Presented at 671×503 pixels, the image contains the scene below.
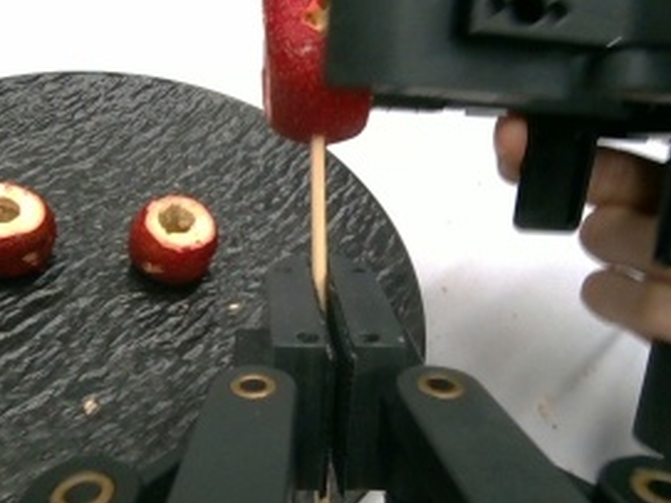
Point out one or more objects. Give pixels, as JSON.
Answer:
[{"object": "thin wooden skewer", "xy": [318, 206]}]

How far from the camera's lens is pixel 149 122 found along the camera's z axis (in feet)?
0.745

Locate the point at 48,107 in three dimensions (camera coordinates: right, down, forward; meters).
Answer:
(-0.119, -0.060, 0.210)

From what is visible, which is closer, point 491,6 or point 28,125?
point 491,6

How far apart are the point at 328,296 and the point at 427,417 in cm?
3.6

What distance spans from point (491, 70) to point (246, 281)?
126 mm

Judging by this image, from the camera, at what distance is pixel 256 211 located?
0.218 m

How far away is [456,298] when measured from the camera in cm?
24.0

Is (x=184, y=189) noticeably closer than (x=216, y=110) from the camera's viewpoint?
Yes

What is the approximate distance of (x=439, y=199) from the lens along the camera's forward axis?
11.20 inches

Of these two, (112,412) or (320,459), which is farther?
(112,412)

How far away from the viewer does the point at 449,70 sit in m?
0.089

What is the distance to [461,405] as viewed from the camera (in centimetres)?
6.9

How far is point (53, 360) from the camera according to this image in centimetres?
15.1

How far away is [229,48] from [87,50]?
84 mm

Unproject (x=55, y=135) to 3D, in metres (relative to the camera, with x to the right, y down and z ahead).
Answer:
(-0.114, -0.048, 0.206)

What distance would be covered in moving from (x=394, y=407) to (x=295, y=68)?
5.4 cm

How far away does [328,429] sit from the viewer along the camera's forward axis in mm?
82
